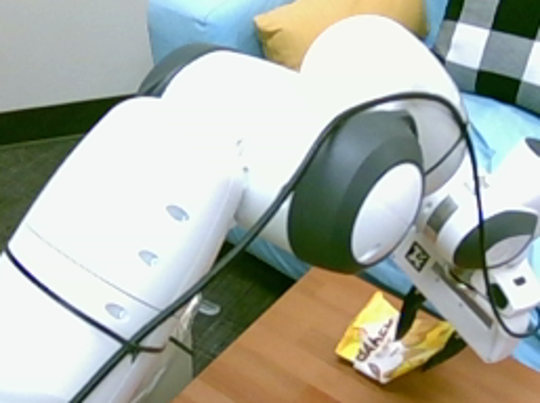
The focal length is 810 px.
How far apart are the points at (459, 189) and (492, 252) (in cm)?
7.4
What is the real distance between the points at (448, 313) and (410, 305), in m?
0.071
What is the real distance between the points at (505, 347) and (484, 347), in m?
0.031
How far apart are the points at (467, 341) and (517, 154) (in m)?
0.257
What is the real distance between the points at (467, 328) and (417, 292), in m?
0.093
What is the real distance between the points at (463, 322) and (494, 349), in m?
0.055
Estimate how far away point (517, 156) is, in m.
0.867
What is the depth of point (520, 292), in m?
0.946
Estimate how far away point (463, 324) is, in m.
1.014
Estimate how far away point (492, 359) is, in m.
0.990
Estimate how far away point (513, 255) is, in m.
0.876
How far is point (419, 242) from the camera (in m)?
1.042
